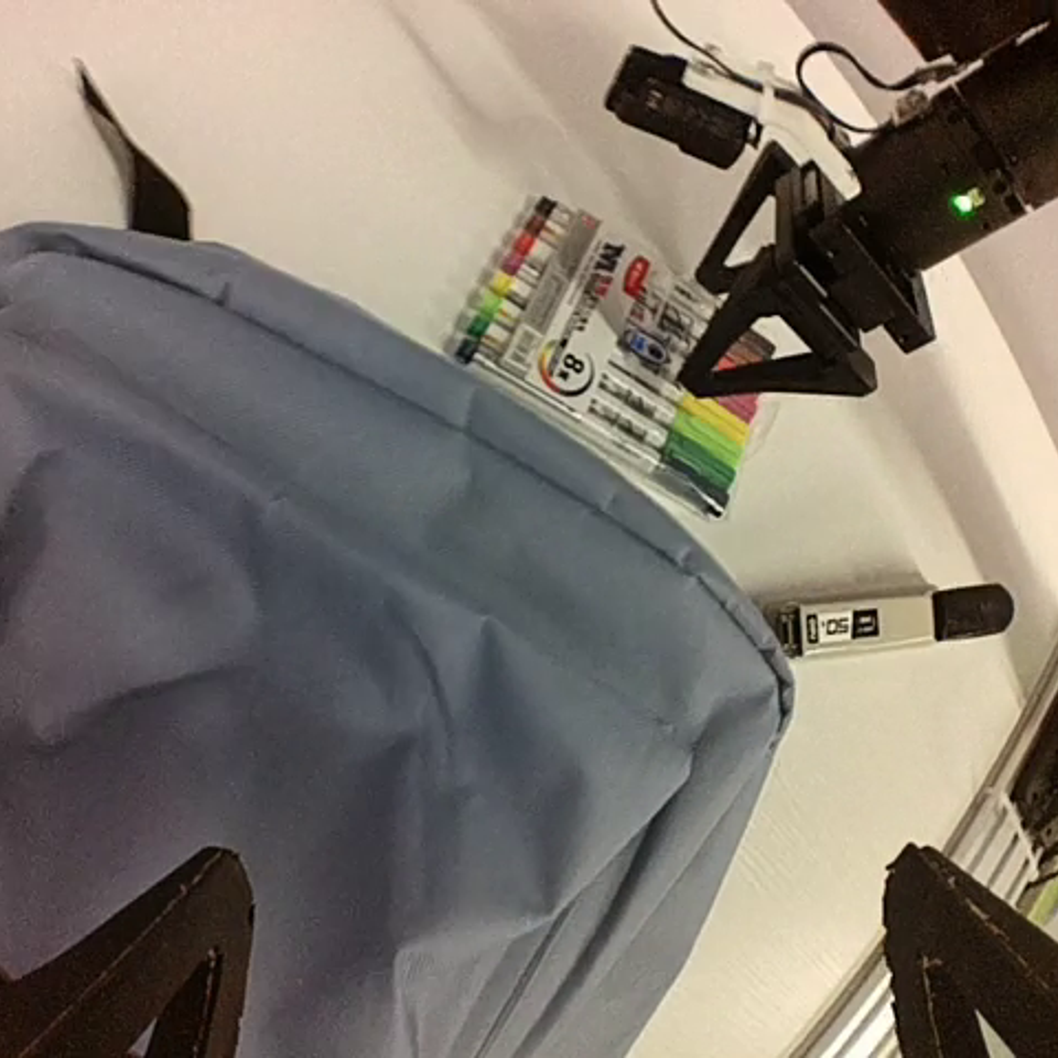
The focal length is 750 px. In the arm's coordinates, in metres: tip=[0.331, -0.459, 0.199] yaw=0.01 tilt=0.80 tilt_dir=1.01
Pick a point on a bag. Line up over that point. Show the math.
Bag: pixel (267, 640)
Going straight down, the gripper lands at: (395, 789)
Offset right in the image ~ -0.032 m
Offset up in the image ~ 0.036 m
Image right, in the arm's axes = (cos(yaw), sin(yaw)) = (cos(0.01), sin(0.01)) = (1.000, 0.010)
Image up, in the arm's axes = (-sin(yaw), cos(yaw)) = (-0.010, 1.000)
Move = offset right * image right + offset up * image up = -0.032 * (1.000, 0.010) + 0.036 * (-0.010, 1.000) = (-0.032, 0.036) m
New position = tip + move = (0.331, -0.459) + (-0.032, 0.036) = (0.299, -0.423) m
Distance to move = sqrt((-0.032)**2 + 0.036**2) = 0.048 m
Lined up before moving (within 0.02 m)? 0.048 >= 0.02, so no
